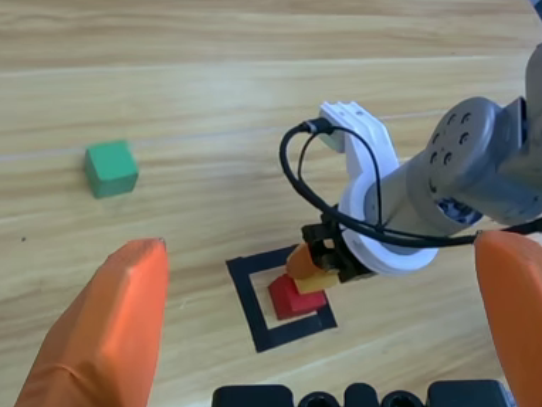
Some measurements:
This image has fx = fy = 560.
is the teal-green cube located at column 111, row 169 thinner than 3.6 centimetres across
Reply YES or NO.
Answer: NO
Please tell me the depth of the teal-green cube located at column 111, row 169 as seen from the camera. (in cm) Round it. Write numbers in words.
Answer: Fifty-four centimetres
